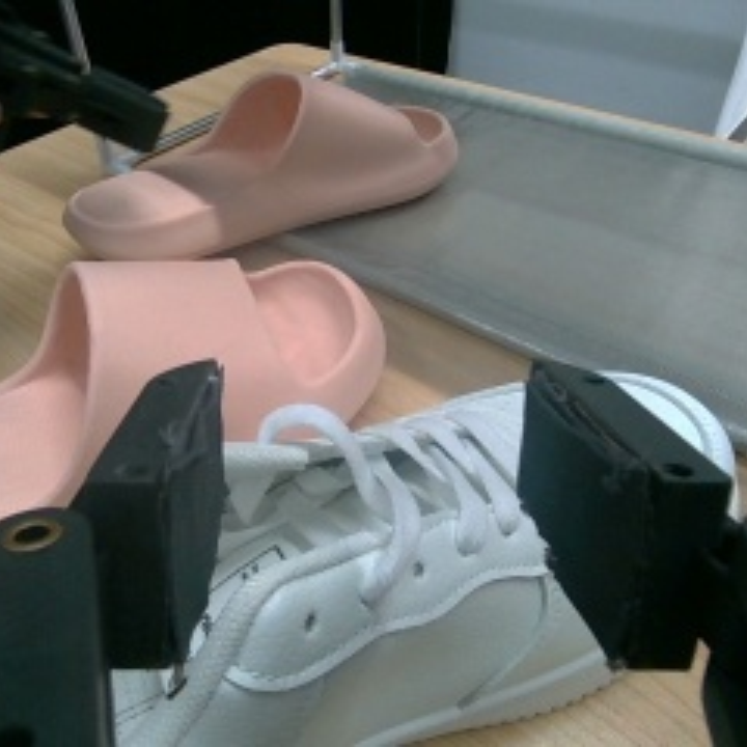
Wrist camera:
Which direction should the slipper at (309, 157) be pushed, away from the camera or toward the camera, so it ends up the same distance from the lens as the sneaker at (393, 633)?
(A) away from the camera
(B) toward the camera

B

To make the slipper as far from the camera as the sneaker, which way would the slipper need to move, away from the camera or toward the camera?
(A) toward the camera
(B) away from the camera

A

